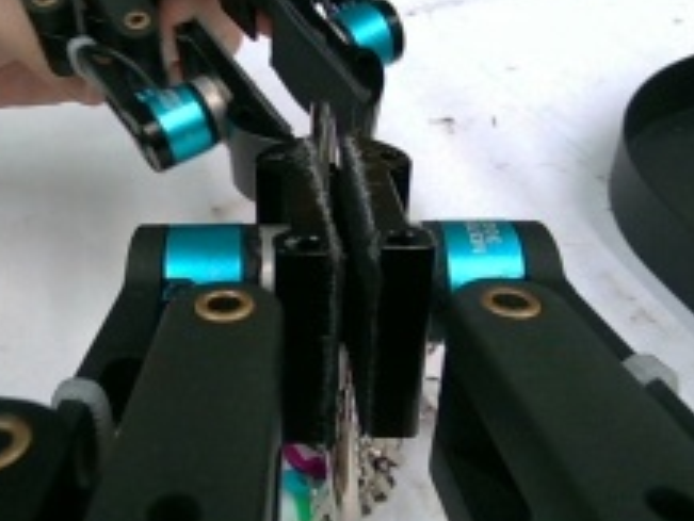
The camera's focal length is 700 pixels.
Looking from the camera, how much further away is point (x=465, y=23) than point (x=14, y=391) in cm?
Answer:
17.1
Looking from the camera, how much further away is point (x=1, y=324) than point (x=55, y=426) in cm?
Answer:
19.7
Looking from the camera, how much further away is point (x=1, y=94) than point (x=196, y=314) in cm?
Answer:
17.0
